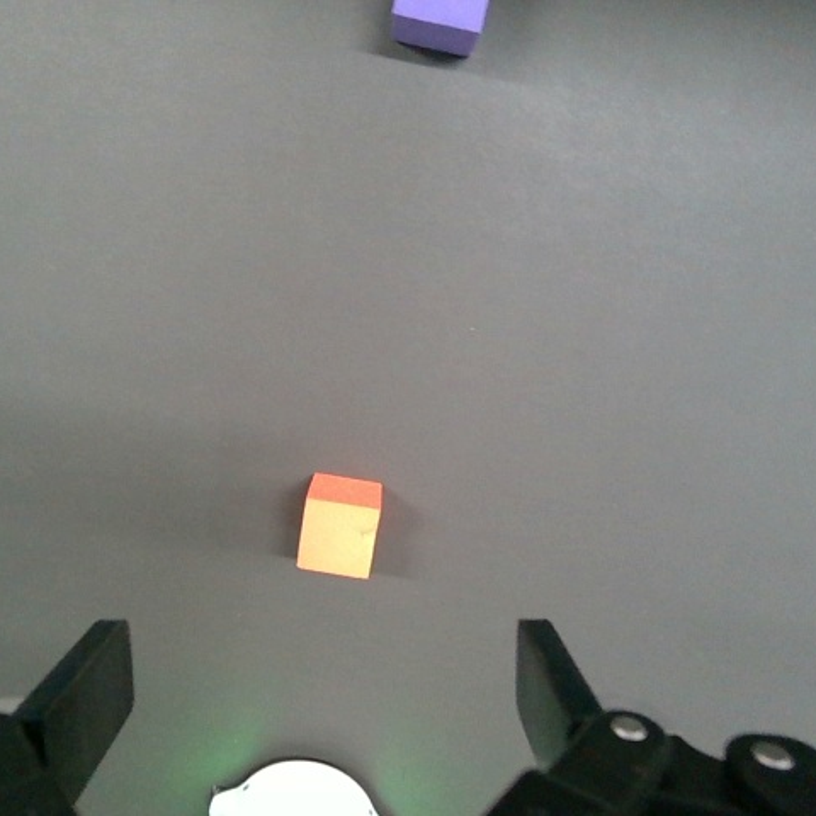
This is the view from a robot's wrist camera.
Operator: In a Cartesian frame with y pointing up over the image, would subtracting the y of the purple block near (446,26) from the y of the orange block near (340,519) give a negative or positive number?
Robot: negative
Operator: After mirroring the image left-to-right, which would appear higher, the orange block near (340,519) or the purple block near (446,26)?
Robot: the purple block
